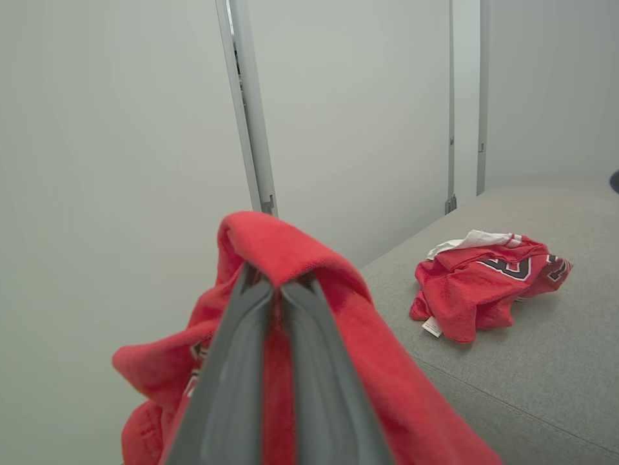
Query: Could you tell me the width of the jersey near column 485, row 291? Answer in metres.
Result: 0.136 metres
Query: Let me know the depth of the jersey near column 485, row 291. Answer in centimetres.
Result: 41.6 centimetres
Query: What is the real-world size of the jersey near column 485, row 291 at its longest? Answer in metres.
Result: 0.195 metres
